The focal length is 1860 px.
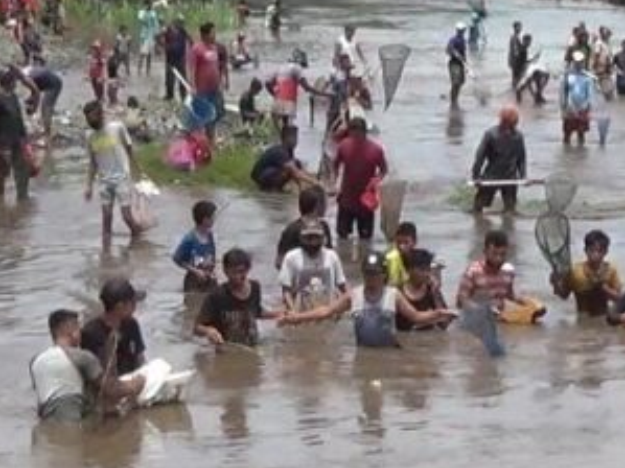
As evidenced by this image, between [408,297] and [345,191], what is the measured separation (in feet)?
10.8

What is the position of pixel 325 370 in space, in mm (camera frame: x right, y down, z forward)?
(77, 843, 11494)

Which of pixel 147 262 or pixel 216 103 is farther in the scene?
pixel 216 103

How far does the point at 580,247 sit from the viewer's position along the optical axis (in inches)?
638

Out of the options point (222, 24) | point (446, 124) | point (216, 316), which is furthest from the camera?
point (222, 24)

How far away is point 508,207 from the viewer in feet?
59.2

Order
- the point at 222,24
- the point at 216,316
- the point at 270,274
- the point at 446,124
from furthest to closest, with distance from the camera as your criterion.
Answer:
the point at 222,24 → the point at 446,124 → the point at 270,274 → the point at 216,316

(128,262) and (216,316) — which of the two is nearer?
(216,316)

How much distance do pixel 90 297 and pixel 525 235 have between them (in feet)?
15.2

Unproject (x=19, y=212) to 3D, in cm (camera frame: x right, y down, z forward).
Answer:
(-275, -21, 1785)

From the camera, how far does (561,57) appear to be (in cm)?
3833

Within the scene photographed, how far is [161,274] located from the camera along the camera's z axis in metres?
14.9

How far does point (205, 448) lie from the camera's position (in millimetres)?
9680

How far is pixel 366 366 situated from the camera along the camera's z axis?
11584mm

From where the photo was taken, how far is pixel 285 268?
12.8 m

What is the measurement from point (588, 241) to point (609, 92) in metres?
16.9

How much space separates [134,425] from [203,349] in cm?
201

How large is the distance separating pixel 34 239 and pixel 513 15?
1684 inches

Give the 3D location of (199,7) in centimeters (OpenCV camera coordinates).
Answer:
(-281, -566, 4693)

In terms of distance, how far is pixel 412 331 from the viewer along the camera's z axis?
40.9 ft

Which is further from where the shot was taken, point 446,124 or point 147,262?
point 446,124

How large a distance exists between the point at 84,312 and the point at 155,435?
12.5ft

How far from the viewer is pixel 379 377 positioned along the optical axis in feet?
37.1
